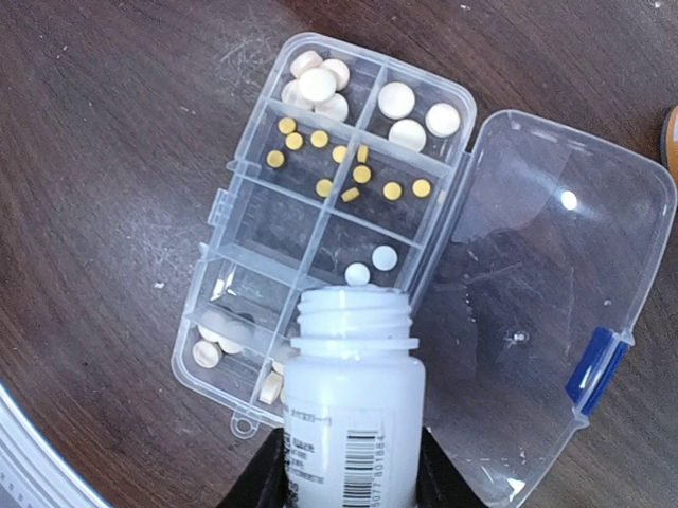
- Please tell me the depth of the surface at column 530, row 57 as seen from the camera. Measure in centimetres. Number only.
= 11.1
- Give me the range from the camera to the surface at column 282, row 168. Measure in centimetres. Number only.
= 12.1
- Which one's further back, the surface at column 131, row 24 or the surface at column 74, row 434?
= surface at column 74, row 434
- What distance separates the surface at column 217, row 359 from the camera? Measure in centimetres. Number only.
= 12.6
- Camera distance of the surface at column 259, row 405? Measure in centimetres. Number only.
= 12.3
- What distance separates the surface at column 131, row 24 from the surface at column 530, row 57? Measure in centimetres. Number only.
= 16.9
